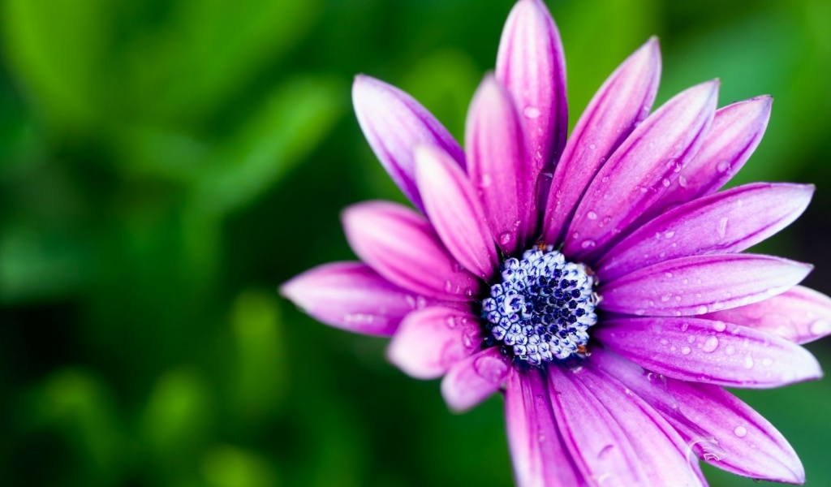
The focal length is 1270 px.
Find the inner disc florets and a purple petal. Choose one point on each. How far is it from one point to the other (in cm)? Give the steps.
Inner disc florets: pixel (542, 306), depth ≈ 14.6 cm
Purple petal: pixel (710, 351), depth ≈ 13.1 cm
Offset in the image plane ≈ 1.6 cm
Depth offset = 14.6 - 13.1 = 1.5 cm
Straight-line distance = √(offset in the image plane² + depth offset²) = √(1.6² + 1.5²) = 2.2 cm
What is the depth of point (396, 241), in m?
0.12
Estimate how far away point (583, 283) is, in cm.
14.6
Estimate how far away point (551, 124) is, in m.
0.13
